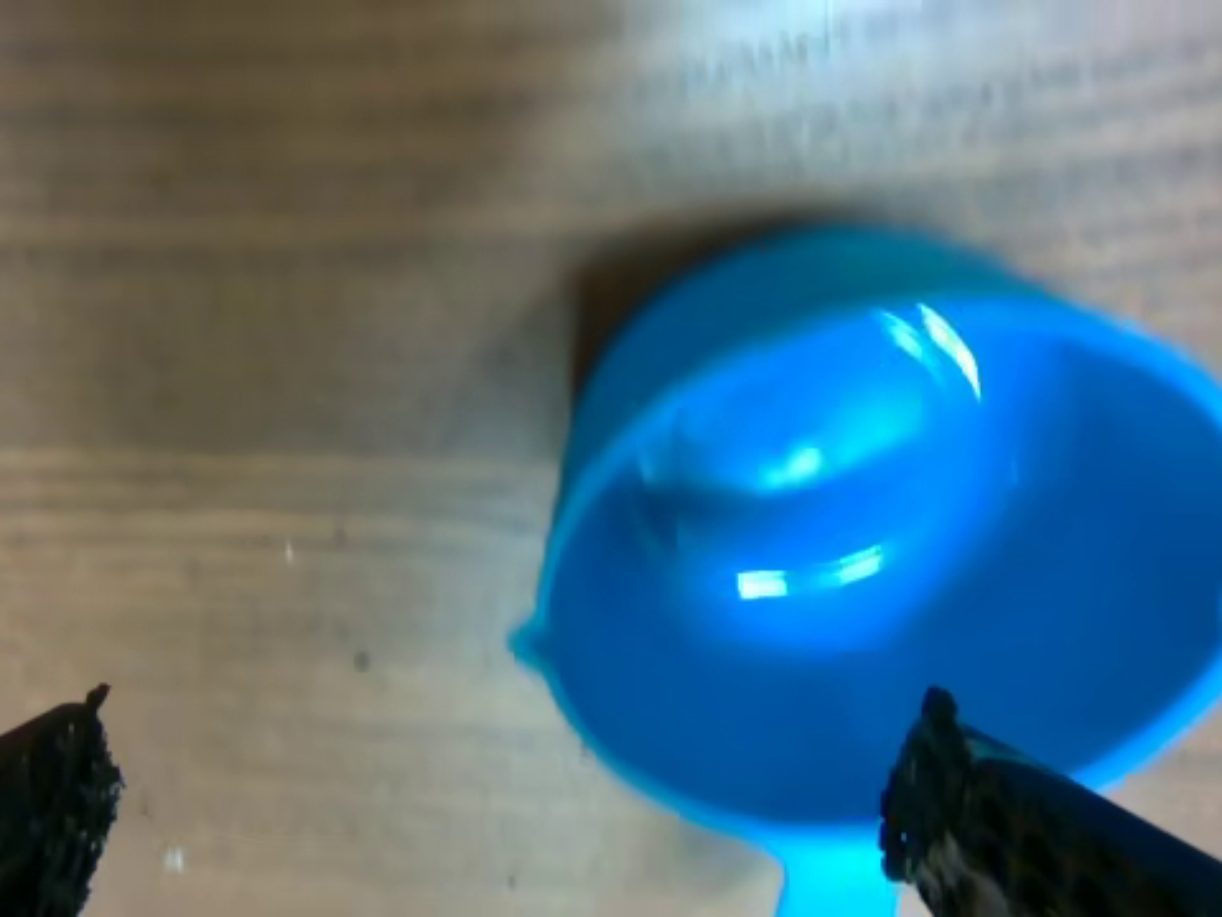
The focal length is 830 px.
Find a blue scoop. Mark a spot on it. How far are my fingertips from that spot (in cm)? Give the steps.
Where the fingertips would meet: pixel (509, 753), depth ~ 9.5 cm
Blue scoop: pixel (912, 485), depth ~ 13.7 cm
Forward = object depth - fingertip depth = 13.7 - 9.5 = 4.2 cm
Right of the fingertips ~ 6.6 cm
Down from the fingertips ~ -3.0 cm
Total distance = sqrt(forward**2 + right**2 + down**2) = sqrt(4.2**2 + 6.6**2 + (-3.0)**2) = 8.4 cm
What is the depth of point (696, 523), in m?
0.149
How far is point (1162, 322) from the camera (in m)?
0.128
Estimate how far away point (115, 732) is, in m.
0.201
